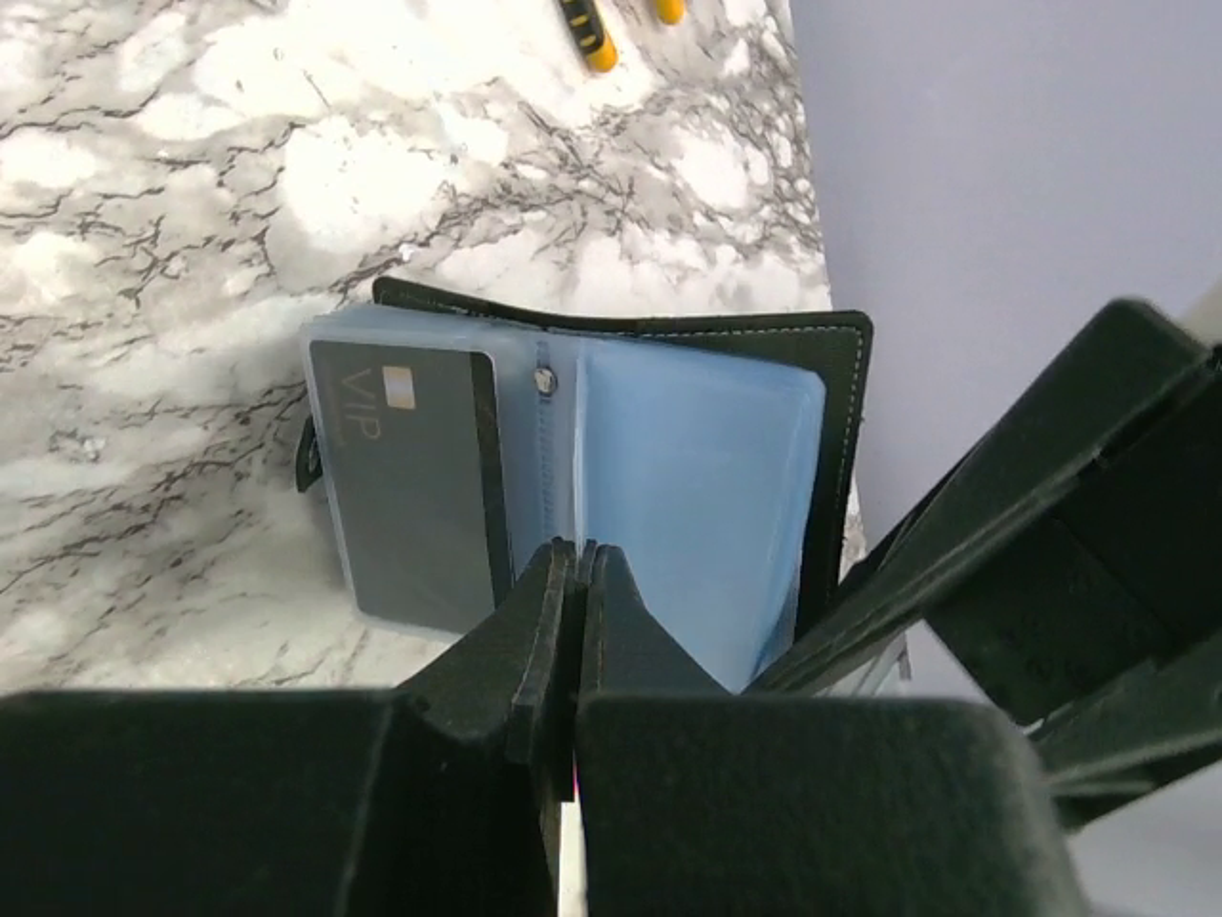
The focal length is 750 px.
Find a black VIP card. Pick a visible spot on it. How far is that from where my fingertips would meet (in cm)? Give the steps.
Where the fingertips would meet: at (583, 562), depth ~ 14.9 cm
Black VIP card: at (409, 438), depth ~ 18.6 cm
Ahead = object depth - fingertip depth = 18.6 - 14.9 = 3.7 cm
Right of the fingertips ~ -4.5 cm
Down from the fingertips ~ -2.6 cm
Total distance = sqrt(ahead**2 + right**2 + down**2) = sqrt(3.7**2 + (-4.5)**2 + (-2.6)**2) = 6.4 cm
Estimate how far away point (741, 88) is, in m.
0.462
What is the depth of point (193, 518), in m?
0.212
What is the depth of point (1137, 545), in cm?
16.9
